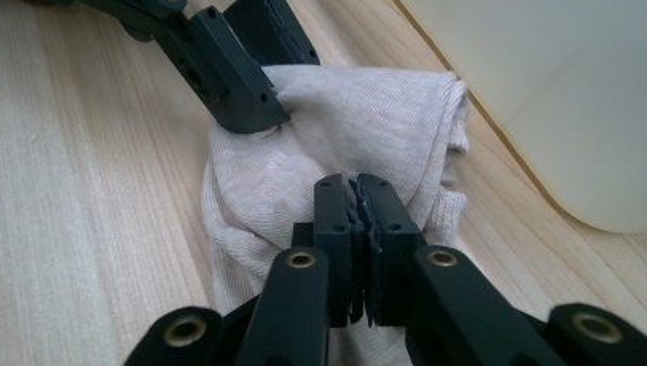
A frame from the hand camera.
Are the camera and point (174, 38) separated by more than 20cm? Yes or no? no
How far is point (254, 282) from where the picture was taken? 9.2cm
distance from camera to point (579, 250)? 12.8cm
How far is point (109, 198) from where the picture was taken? 11.5cm
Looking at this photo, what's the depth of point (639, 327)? 11.8cm
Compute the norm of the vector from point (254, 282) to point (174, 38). 7.2cm
